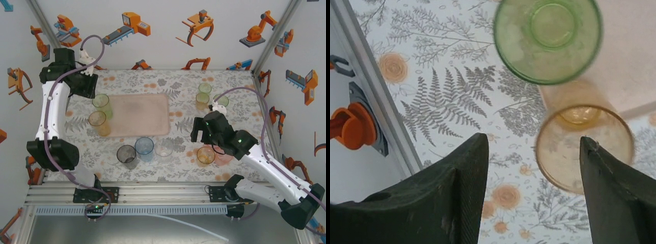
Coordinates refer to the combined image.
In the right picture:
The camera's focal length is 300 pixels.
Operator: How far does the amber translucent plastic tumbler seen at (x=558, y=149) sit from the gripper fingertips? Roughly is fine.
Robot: 5 inches.
